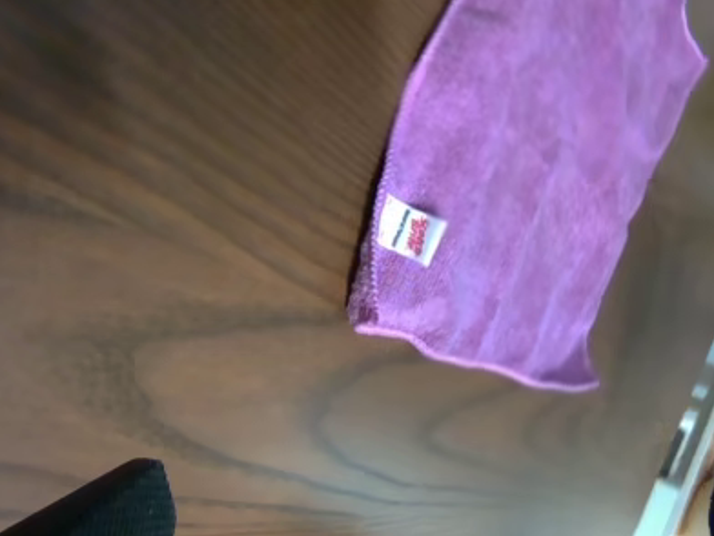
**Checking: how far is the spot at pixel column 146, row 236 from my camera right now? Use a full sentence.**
From the viewpoint of this photo, the spot at pixel column 146, row 236 is 18.6 centimetres away.

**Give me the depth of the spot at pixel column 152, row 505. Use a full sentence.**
The estimated depth of the spot at pixel column 152, row 505 from the camera is 9.7 centimetres.

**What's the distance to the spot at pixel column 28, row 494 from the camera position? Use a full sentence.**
The spot at pixel column 28, row 494 lies at roughly 18.6 centimetres from the camera.

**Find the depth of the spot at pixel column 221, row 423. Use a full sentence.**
The distance between the camera and the spot at pixel column 221, row 423 comes out to 22.8 centimetres.

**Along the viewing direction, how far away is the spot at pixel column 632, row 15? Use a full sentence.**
From the look of it, the spot at pixel column 632, row 15 is 34.6 centimetres from the camera.

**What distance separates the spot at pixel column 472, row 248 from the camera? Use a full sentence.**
The distance between the camera and the spot at pixel column 472, row 248 comes out to 30.1 centimetres.

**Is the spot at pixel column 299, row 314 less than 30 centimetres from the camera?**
yes

